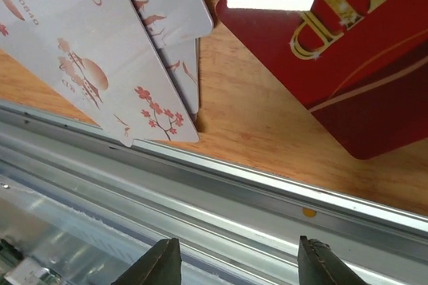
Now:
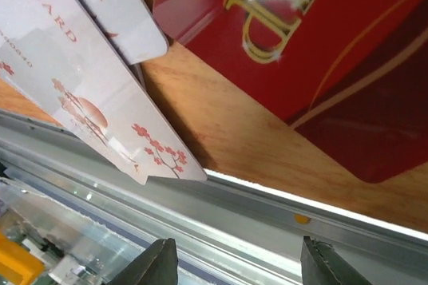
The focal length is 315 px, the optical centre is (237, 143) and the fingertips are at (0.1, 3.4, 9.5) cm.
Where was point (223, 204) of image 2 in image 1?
[228, 195]
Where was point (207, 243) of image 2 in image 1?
[211, 232]
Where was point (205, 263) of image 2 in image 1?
[209, 255]
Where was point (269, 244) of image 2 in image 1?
[278, 233]
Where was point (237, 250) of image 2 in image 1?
[244, 237]
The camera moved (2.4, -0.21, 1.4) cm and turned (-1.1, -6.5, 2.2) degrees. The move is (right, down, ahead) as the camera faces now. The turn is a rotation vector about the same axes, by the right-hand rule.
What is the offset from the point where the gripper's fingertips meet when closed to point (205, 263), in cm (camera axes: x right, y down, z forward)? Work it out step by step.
Match in image 1: (209, 255)
Lens distortion: small
Corrected for the turn = (209, 255) rotated by (1.1, 6.5, -2.2) degrees = (249, 248)
Shift in x = 249 − 205 = 44 px
Pixels from centre = 249 − 237 = 12 px
Depth = (focal length × move right − pixels from centre × move ahead) / shift = (315 × 2.4 − 12 × 1.4) / 44 = (756 − 16.8) / 44 = 739.2 / 44 = 16.8 cm
Right of the camera = (x − centre x) × depth / focal length = (205 − 237) × 16.8 / 315 = -1.7 cm
Down from the camera = (y − centre y) × depth / focal length = (263 − 143) × 16.8 / 315 = 6.4 cm
Offset = (right, down, depth) − fingertips = (-1.7, 6.4, 16.8) − (0.1, 3.4, 9.5) = (-1.8, 3.0, 7.3) cm
Is that point where the fingertips would close? no
